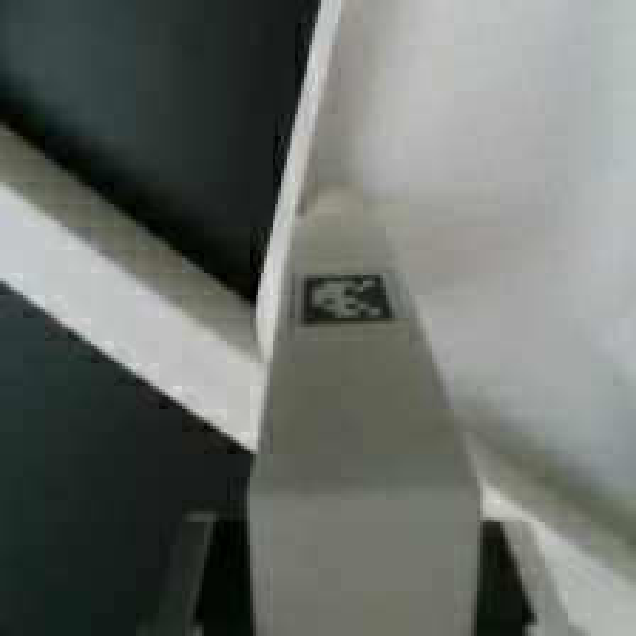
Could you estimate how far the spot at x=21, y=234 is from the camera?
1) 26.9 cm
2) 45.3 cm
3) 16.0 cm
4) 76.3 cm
3) 16.0 cm
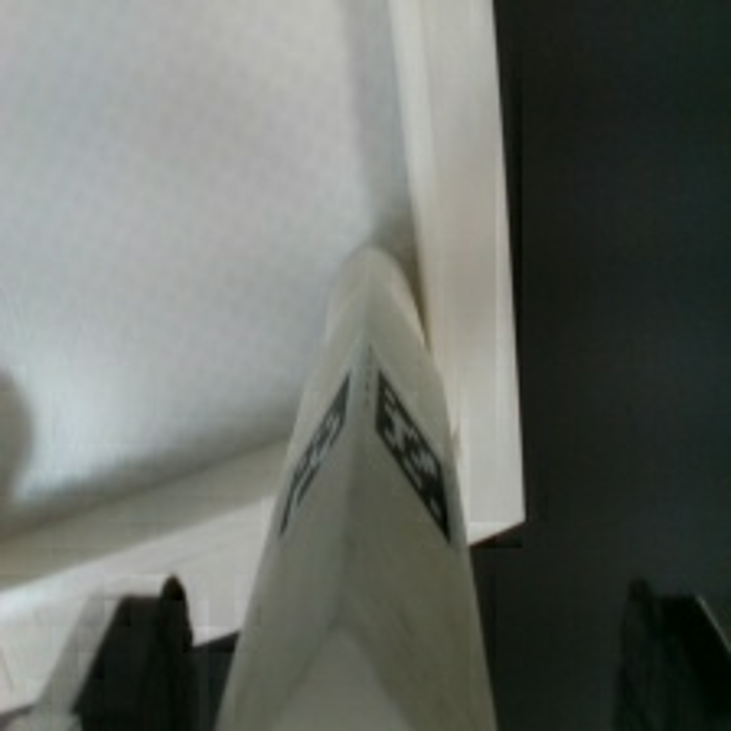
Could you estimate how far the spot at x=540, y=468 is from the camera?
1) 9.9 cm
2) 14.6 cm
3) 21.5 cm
3) 21.5 cm
